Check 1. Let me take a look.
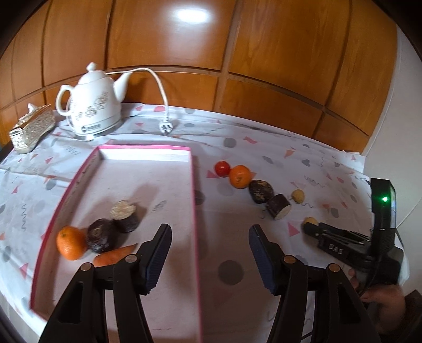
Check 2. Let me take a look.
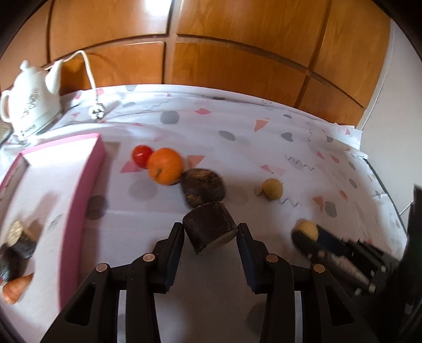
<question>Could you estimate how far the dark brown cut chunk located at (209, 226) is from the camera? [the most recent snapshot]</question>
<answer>Seen from the camera, the dark brown cut chunk located at (209, 226) lies at a depth of 104 mm.</answer>
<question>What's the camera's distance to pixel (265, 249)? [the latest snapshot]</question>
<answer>Pixel (265, 249) is at a depth of 87 mm.</answer>
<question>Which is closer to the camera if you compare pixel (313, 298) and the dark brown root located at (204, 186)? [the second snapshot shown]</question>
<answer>Weighing pixel (313, 298) against the dark brown root located at (204, 186) for camera distance, the nearer is pixel (313, 298).</answer>
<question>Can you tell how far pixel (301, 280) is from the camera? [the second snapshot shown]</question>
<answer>Pixel (301, 280) appears at a camera distance of 62 mm.</answer>
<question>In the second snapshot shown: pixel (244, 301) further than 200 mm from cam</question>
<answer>No</answer>
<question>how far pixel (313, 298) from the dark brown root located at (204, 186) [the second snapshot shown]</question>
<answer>The dark brown root located at (204, 186) lies at a distance from pixel (313, 298) of about 128 mm.</answer>
